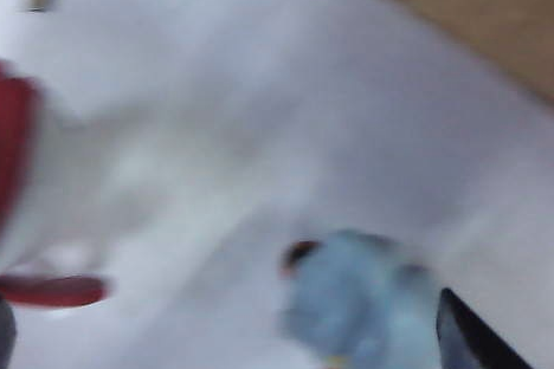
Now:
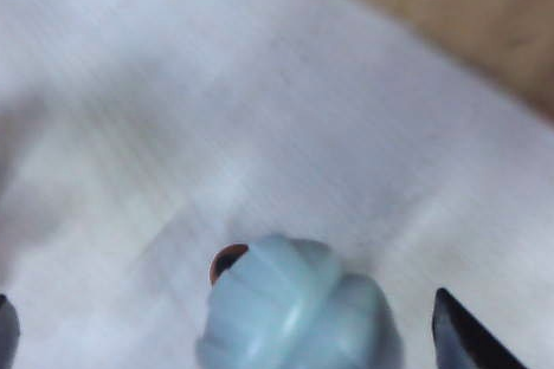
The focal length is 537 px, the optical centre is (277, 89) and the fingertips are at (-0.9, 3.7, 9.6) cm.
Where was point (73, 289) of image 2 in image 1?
[161, 272]
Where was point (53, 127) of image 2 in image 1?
[150, 132]
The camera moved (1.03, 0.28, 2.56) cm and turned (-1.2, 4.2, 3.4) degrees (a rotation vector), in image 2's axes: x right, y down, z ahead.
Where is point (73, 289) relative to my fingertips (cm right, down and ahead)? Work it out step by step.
Match in image 1: (161, 272)
Lens distortion: small
Corrected for the turn = (161, 272) rotated by (1.2, -4.2, -3.4) degrees = (131, 270)
Shift in x = 131 − 73 = 58 px
Pixels from centre = 131 − 277 = -146 px
Depth = (focal length × move right − pixels from centre × move ahead) / shift = (537 × 1.03 − (-146) × 2.56) / 58 = (553.11 − (-373.76)) / 58 = 926.87 / 58 = 16.0 cm
Right of the camera = (x − centre x) × depth / focal length = (73 − 277) × 16.0 / 537 = -6.1 cm
Down from the camera = (y − centre y) × depth / focal length = (289 − 89) × 16.0 / 537 = 6.0 cm
From the fingertips = (right, down, depth) − fingertips = (-6.1, 6.0, 16.0) − (-0.9, 3.7, 9.6) = (-5.2, 2.3, 6.4) cm
If I closed now, would that point be between the fingertips? no
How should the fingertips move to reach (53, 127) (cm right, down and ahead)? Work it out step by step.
Match in image 1: (150, 132)
Lens distortion: small
Corrected for the turn = (150, 132) rotated by (1.2, -4.2, -3.4) degrees = (110, 130)
Shift in x = 110 − 53 = 57 px
Pixels from centre = 110 − 277 = -167 px
Depth = (focal length × move right − pixels from centre × move ahead) / shift = (537 × 1.03 − (-167) × 2.56) / 57 = (553.11 − (-427.52)) / 57 = 980.63 / 57 = 17.2 cm
Right of the camera = (x − centre x) × depth / focal length = (53 − 277) × 17.2 / 537 = -7.2 cm
Down from the camera = (y − centre y) × depth / focal length = (127 − 89) × 17.2 / 537 = 1.2 cm
From the fingertips = (right, down, depth) − fingertips = (-7.2, 1.2, 17.2) − (-0.9, 3.7, 9.6) = (-6.3, -2.5, 7.6) cm
If I closed now, would that point be between the fingertips? no
